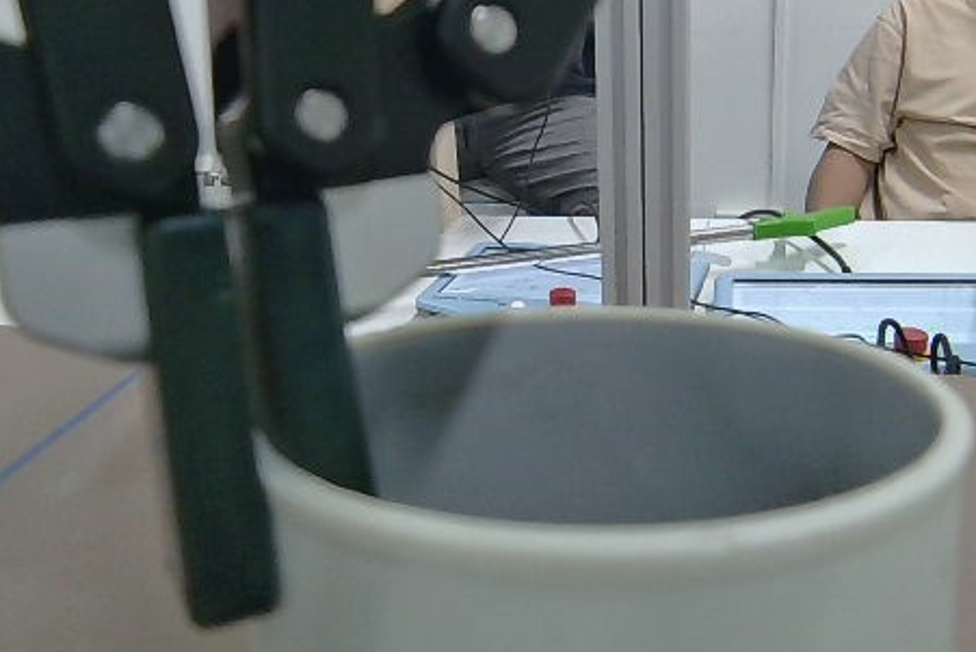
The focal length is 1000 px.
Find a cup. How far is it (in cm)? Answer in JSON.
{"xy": [648, 531], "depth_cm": 9.4}
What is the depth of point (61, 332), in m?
0.10
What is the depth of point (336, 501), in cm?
10.0
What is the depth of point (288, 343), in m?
0.11
